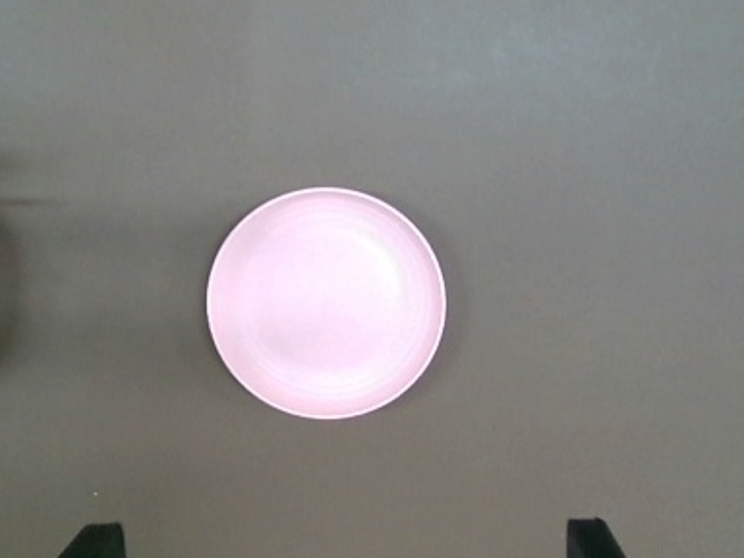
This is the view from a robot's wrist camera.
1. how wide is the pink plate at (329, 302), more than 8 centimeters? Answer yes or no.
Yes
